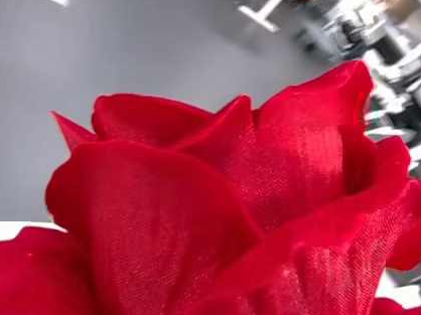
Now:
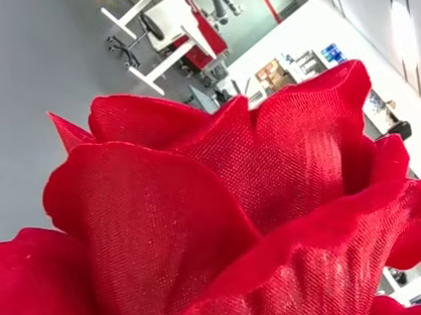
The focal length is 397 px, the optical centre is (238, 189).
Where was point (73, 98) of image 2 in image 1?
[192, 44]
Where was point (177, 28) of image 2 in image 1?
out of view
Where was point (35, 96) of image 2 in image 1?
[160, 46]
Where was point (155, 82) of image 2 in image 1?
[266, 18]
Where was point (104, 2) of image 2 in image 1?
out of view
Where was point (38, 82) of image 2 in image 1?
[161, 32]
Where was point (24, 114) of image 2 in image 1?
[153, 65]
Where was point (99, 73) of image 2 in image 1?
[212, 17]
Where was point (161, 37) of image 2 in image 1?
out of view
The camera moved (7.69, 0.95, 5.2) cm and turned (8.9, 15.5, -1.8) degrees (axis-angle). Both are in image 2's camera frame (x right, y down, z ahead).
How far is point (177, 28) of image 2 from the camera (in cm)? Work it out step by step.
In image 1: out of view, so can't triangulate
Depth ≈ 429.0 cm
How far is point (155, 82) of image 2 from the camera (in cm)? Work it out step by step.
In image 1: (266, 18)
Lens distortion: small
With the camera's turn undone = (266, 18) rotated by (-8.9, -15.5, 1.8) degrees = (163, 85)
Shift in x = 163 − 155 = 8 px, too small to triangulate
Depth ≈ 444.0 cm
